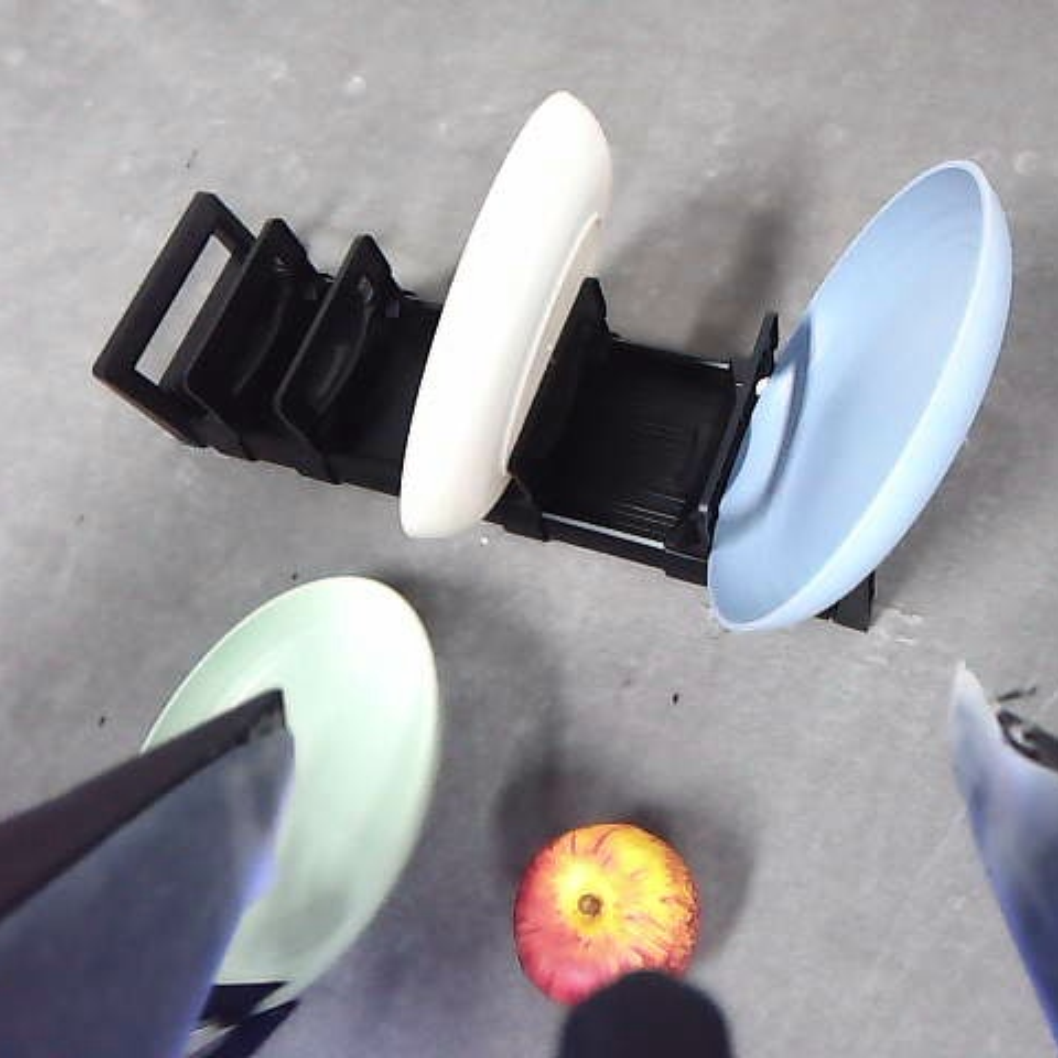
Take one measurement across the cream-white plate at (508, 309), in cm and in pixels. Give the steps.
Physical span ≈ 18.1 cm
Edges: (417, 537), (588, 106)
Apparent span = √((588 - 417)² + (537 - 106)²) = 464 px
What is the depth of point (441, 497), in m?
0.39
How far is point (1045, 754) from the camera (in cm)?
10.4
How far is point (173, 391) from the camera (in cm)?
53.0
